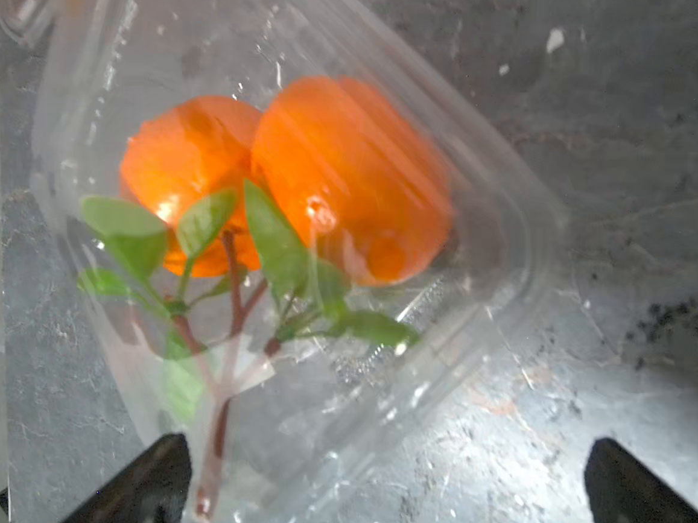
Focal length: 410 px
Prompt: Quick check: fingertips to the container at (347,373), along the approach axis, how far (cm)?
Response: 6.4 centimeters

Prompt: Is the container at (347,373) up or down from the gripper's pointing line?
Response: down

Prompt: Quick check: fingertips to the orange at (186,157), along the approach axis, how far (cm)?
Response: 6.4 centimeters

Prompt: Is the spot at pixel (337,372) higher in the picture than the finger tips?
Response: yes

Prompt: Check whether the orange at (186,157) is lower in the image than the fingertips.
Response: no

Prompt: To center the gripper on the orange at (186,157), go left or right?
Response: left

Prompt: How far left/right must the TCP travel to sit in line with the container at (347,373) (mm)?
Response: left 20 millimeters

